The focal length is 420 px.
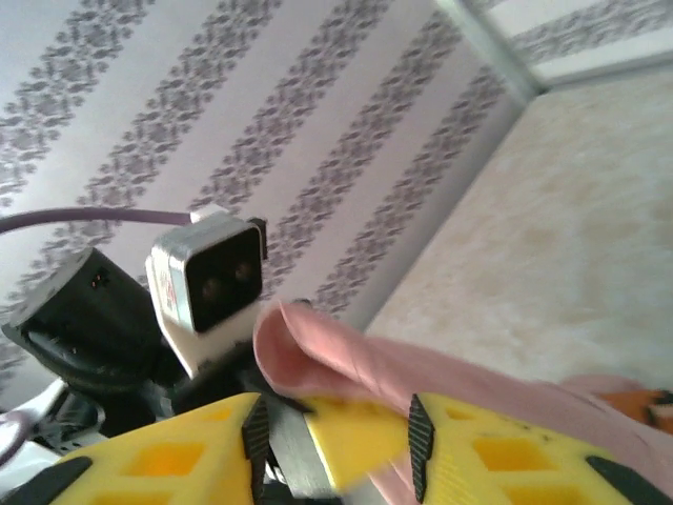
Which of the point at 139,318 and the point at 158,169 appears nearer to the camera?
the point at 139,318

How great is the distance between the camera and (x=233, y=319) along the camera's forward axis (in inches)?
7.63

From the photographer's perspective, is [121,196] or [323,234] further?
[323,234]

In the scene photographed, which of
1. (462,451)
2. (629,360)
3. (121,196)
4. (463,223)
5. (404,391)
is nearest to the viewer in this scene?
(462,451)

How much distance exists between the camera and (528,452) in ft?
0.224

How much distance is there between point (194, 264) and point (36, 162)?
57.1 cm

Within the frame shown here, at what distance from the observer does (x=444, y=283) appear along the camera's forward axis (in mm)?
655

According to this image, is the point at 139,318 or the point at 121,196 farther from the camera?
the point at 121,196

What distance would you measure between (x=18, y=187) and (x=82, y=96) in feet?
0.519

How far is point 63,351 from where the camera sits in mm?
221

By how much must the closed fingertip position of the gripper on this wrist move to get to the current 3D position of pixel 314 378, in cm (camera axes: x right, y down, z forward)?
(-0.9, 1.3, 7.2)

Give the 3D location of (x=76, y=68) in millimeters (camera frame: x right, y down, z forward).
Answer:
(-363, -262, 570)

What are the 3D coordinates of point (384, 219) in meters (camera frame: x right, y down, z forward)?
(0.088, -0.070, 0.771)

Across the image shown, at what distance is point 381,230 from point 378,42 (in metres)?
0.323

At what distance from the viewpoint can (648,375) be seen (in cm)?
35.7

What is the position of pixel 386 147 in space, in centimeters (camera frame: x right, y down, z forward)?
(8.9, -19.5, 74.0)

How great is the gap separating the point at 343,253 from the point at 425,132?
26.7 centimetres

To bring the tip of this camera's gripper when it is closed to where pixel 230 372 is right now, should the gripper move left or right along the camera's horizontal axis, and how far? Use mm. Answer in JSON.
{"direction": "left", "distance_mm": 49}

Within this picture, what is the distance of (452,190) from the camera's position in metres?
0.796

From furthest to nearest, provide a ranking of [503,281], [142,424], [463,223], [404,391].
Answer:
[463,223]
[503,281]
[142,424]
[404,391]

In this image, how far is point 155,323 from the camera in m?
0.241

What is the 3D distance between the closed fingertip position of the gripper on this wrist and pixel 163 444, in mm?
38

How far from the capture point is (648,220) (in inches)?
17.30

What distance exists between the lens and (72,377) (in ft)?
0.754

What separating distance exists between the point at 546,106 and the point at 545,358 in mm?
470

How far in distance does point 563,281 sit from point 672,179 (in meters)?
0.155

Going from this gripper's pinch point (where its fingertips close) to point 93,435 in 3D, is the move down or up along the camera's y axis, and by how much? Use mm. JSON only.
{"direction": "down", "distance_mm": 77}
